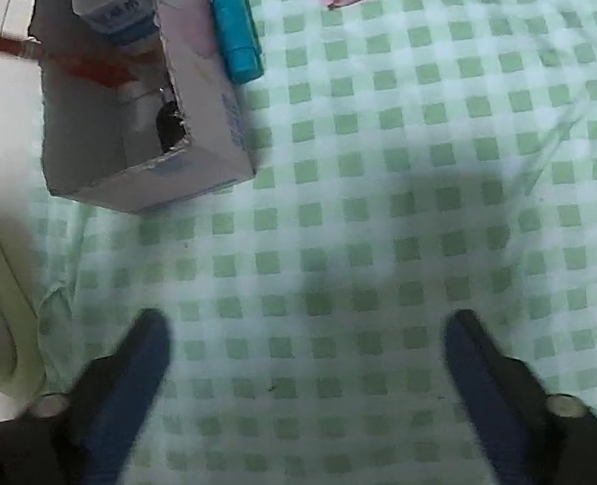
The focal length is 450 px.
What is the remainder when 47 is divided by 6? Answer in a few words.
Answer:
The remainder is 5
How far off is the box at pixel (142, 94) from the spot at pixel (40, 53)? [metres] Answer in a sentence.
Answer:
Taking depth into account, the spot at pixel (40, 53) and the box at pixel (142, 94) are 0.099 meters apart.
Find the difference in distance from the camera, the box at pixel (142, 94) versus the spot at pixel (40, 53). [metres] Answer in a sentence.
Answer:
The depth of the box at pixel (142, 94) minus the depth of the spot at pixel (40, 53) comes out to 0.088 meters.
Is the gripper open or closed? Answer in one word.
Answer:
Open
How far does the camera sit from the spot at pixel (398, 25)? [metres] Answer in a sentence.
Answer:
From the lens, the spot at pixel (398, 25) is about 0.286 meters away.
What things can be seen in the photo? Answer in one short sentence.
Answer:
There is a cardboard box with a few items in it, a teal tube-like object, a green and white checked cloth, and two dark gripper fingers.
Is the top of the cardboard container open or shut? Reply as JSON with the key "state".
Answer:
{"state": "open"}
